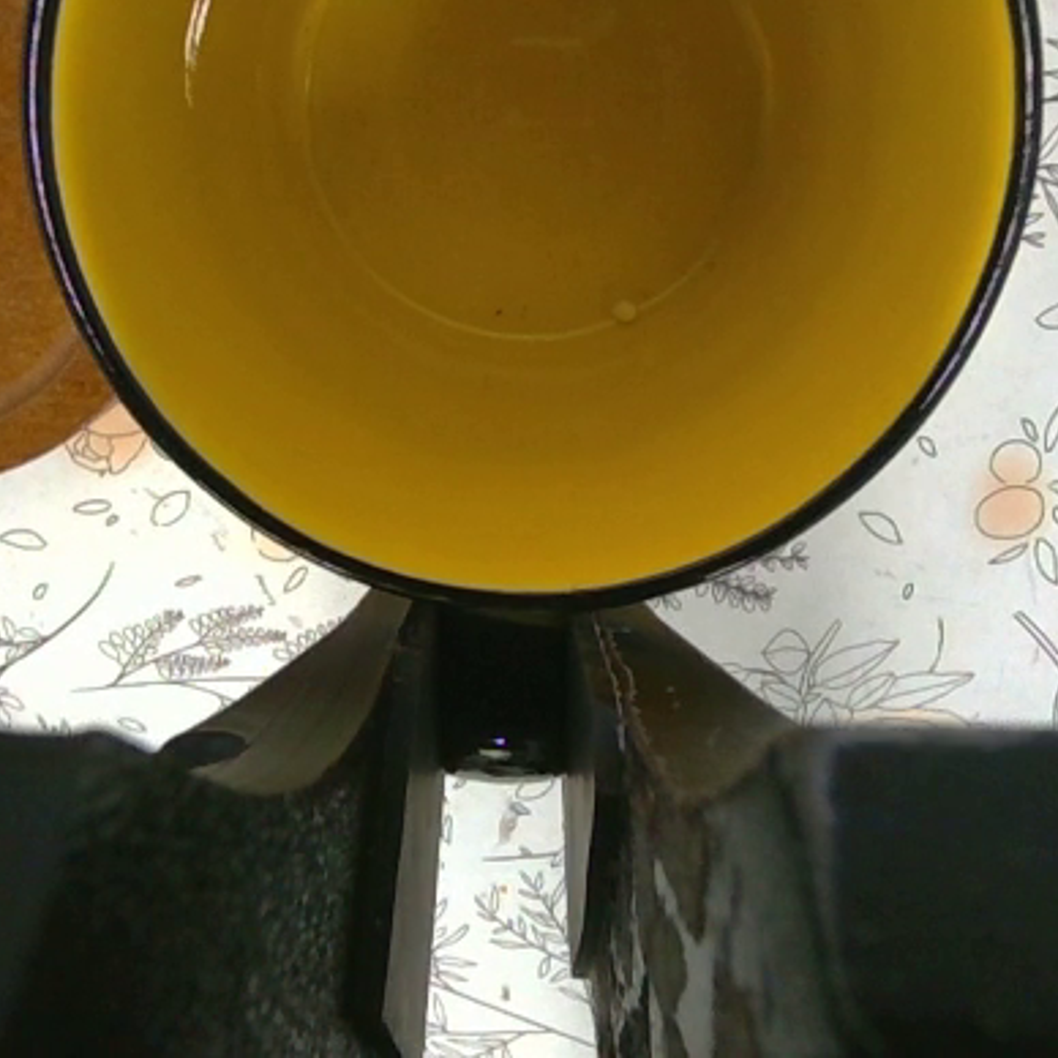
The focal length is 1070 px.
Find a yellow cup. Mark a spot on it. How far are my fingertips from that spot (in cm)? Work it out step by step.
Where the fingertips would meet: at (506, 549), depth ≈ 14.9 cm
Yellow cup: at (530, 132), depth ≈ 16.7 cm
Forward = object depth - fingertip depth = 16.7 - 14.9 = 1.8 cm
Right of the fingertips ≈ 0.4 cm
Down from the fingertips ≈ -6.3 cm
Distance = √(forward² + right² + down²) = √(1.8² + 0.4² + (-6.3)²) = 6.6 cm
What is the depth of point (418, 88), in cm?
16.3
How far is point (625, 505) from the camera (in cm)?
11.6
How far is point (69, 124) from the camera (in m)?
0.094
